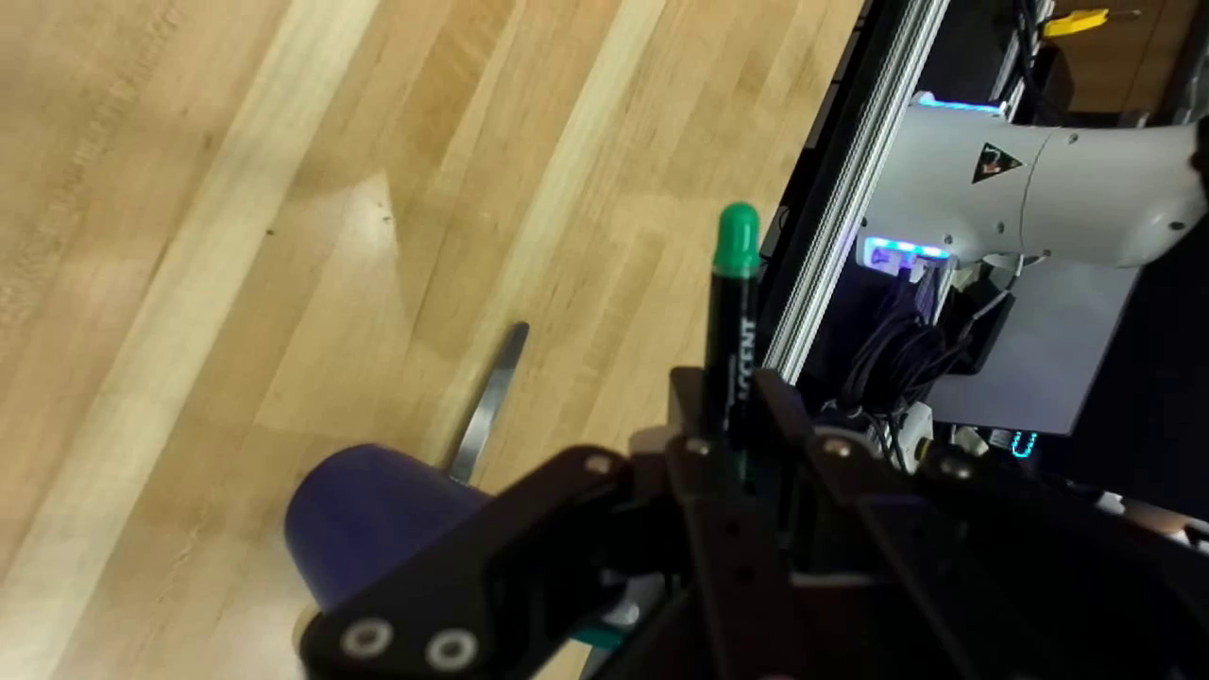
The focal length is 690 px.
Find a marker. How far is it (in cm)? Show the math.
Location: (737, 256)
Edges: (706, 339), (754, 342)
Size in the image = sqrt((754 - 706)^2 + (342 - 339)^2) = 48 px
Real size: about 1.0 cm
Depth = focal length * real size / size in the image = 690 * 1.0 / 48 = 14.4 cm
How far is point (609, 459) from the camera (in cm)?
11.9
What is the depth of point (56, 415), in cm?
22.4
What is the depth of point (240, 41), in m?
0.24
